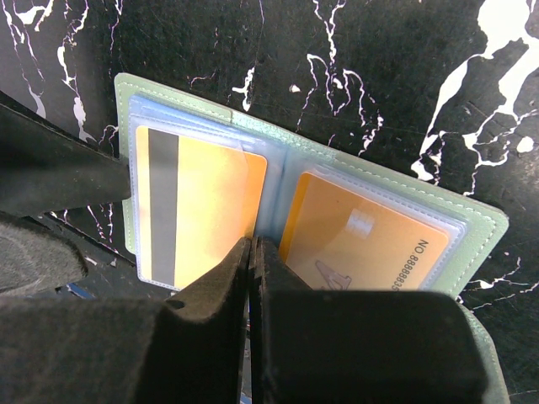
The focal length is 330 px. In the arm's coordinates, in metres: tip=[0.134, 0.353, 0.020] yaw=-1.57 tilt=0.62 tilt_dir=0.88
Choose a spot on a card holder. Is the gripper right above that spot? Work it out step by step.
Card holder: at (397, 208)
Going straight down, the gripper lands at: (259, 235)
Gap right in the picture ≈ 0.057 m
Gap up in the picture ≈ 0.032 m
Picture right, in the arm's axes = (cos(yaw), sin(yaw)) = (cos(-1.57), sin(-1.57)) = (0.001, -1.000)
Picture up, in the arm's axes = (-sin(yaw), cos(yaw)) = (1.000, 0.001)
Move = gap right × picture right + gap up × picture up = 0.057 × (0.001, -1.000) + 0.032 × (1.000, 0.001) = (0.032, -0.057) m
New position = tip + move = (0.134, 0.353) + (0.032, -0.057) = (0.166, 0.296) m
Distance to move = √(0.032² + (-0.057)²) = 0.065 m
Lined up (within 0.02 m)? 0.065 ≥ 0.02, so no
